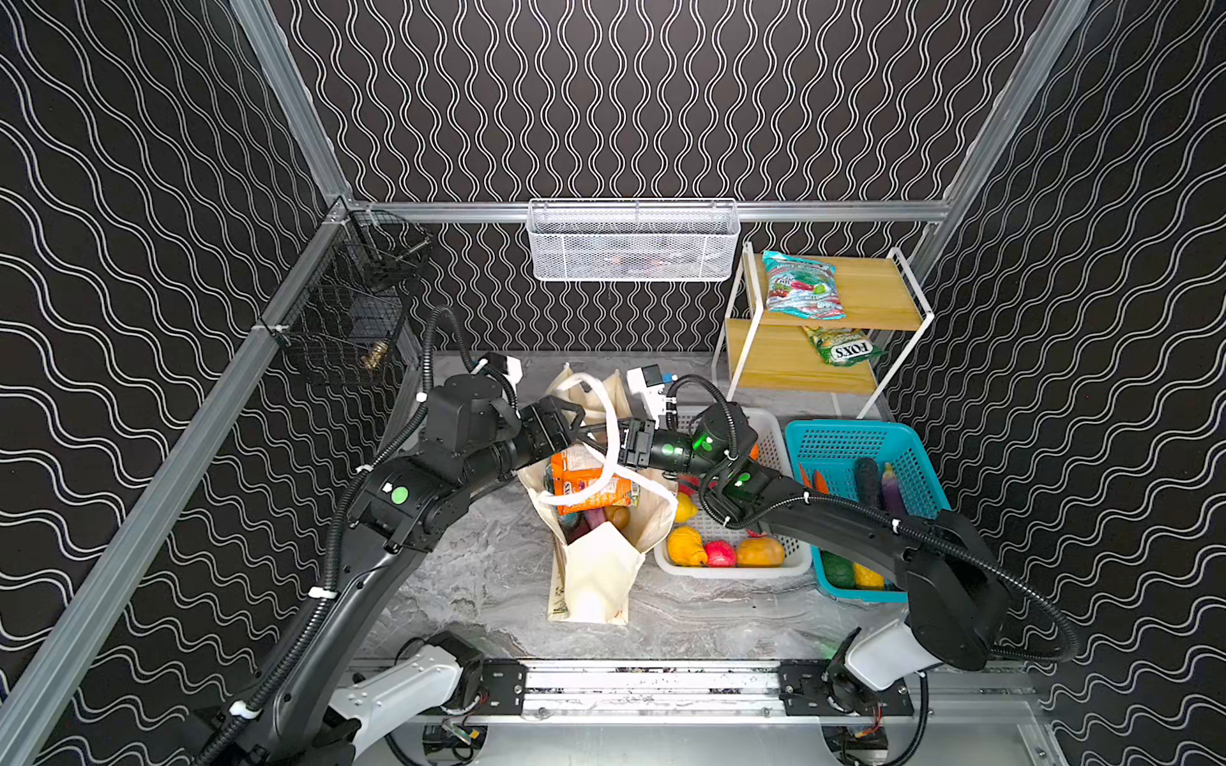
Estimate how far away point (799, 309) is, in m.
0.81
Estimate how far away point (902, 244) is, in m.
1.02
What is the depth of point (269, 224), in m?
0.75
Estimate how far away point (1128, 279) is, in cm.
61.2
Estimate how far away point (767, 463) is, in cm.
96.1
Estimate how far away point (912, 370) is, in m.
1.09
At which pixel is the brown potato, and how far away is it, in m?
(620, 515), 0.857 m
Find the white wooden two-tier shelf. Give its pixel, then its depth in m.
(820, 355), 0.992 m
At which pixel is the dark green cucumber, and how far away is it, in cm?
(867, 468), 97.6 cm
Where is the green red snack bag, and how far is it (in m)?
(804, 288), 0.820 m
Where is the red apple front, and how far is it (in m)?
(719, 553), 0.832 m
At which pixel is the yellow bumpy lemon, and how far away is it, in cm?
(686, 548), 84.5 cm
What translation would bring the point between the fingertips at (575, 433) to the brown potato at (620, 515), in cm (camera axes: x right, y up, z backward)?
6.4, -15.9, -19.7
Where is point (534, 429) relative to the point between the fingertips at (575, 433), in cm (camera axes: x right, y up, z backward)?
-3.9, 1.1, 10.0
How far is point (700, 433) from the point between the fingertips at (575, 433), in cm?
17.9
